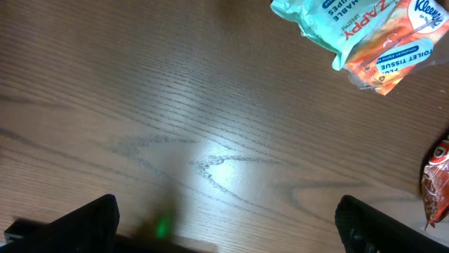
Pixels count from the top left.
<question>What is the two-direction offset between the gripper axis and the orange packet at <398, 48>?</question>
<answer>14.1 cm right, 4.9 cm up.</answer>
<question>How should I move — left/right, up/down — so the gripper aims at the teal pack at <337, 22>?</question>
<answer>8.5 cm right, 6.8 cm up.</answer>
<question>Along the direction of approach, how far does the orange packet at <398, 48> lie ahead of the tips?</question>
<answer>Approximately 12.4 cm.</answer>
